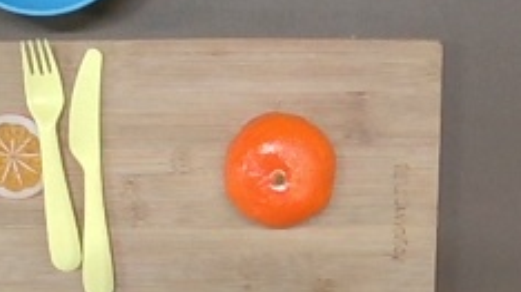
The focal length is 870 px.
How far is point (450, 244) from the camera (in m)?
0.628
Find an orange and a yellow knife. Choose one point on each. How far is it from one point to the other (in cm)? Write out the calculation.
Orange: pixel (279, 163), depth ≈ 54.8 cm
Yellow knife: pixel (96, 266), depth ≈ 61.3 cm
Offset in the image plane ≈ 14.6 cm
Depth offset = 61.3 - 54.8 = 6.5 cm
Distance = √(offset in the image plane² + depth offset²) = √(14.6² + 6.5²) = 16.0 cm
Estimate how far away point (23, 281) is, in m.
0.620
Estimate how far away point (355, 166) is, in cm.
60.2
